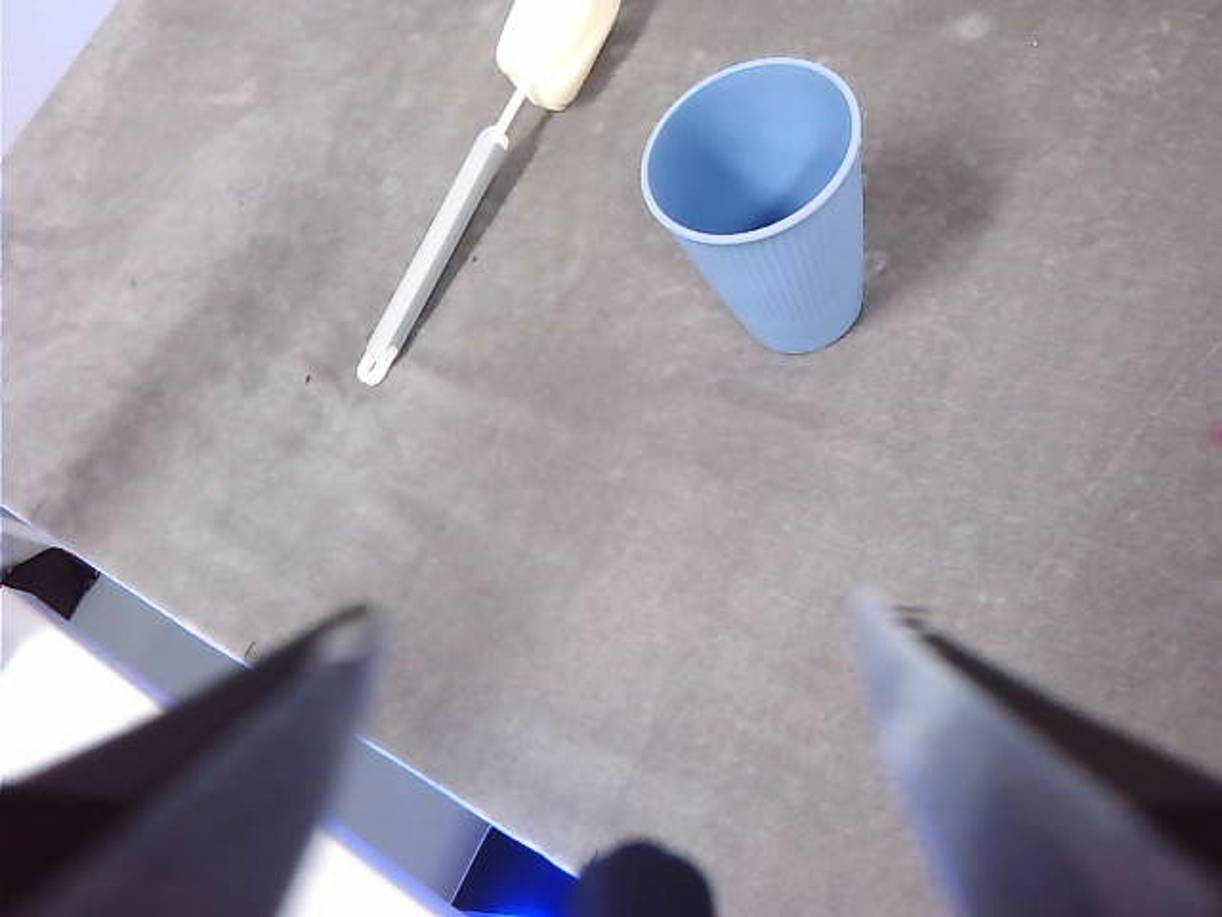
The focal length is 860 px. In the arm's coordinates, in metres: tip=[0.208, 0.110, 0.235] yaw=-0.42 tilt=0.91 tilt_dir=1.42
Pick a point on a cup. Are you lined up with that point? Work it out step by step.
Cup: pixel (753, 161)
Where the gripper would land if it went straight down: (821, 801)
Error right in the picture ~ 0.007 m (measured parallel to the ground, though from here the point appears left of the landing spot)
Error up in the picture ~ 0.246 m
Picture right, in the arm's axes = (cos(yaw), sin(yaw)) = (cos(-0.42), sin(-0.42)) = (0.913, -0.408)
Picture up, in the arm's axes = (-sin(yaw), cos(yaw)) = (0.408, 0.913)
Move = error right * picture right + error up * picture up = 0.007 * (0.913, -0.408) + 0.246 * (0.408, 0.913) = (0.107, 0.222) m
New position = tip + move = (0.208, 0.110) + (0.107, 0.222) = (0.315, 0.332) m
Length of the move = sqrt(0.107**2 + 0.222**2) = 0.246 m
Lined up (within 0.02 m)? 0.246 >= 0.02, so no
